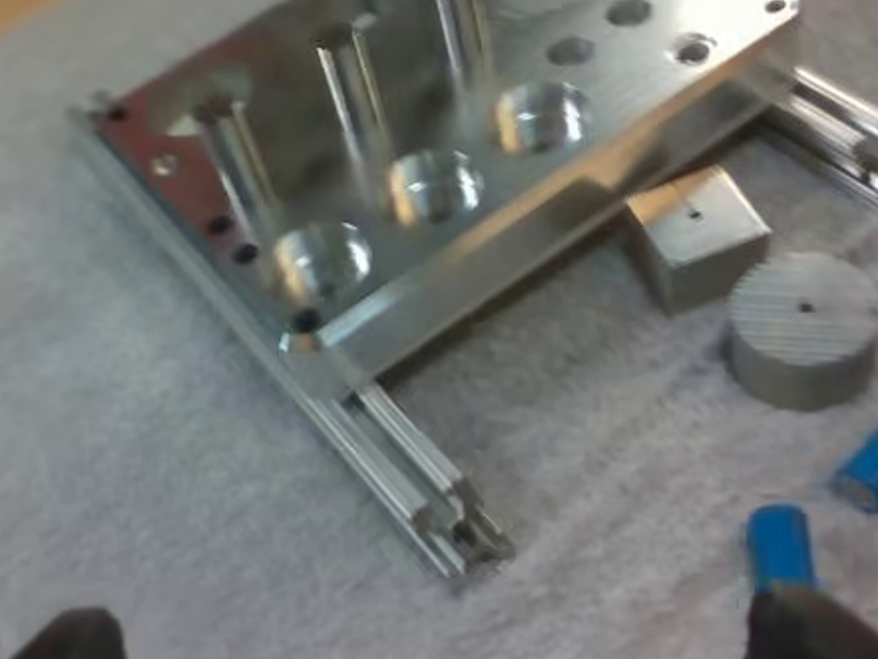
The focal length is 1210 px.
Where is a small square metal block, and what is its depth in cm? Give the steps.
Location: (699, 231)
Edge pixels: (638, 262), (758, 215)
Span in pixels = √((758 - 638)² + (262 - 215)²) = 129 px
Physical span ≈ 4.8 cm
Depth = focal length × physical span / span in pixels = 1210 × 4.8 / 129 = 45.0 cm
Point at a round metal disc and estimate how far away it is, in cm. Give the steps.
Location: (805, 309)
Edge pixels: (804, 253), (804, 409)
Span in pixels = 409 - 253 = 156 px
Physical span ≈ 5.6 cm
Depth = focal length × physical span / span in pixels = 1210 × 5.6 / 156 = 43.4 cm
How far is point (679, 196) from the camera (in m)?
0.47
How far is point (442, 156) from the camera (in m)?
0.47
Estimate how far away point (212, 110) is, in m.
0.45
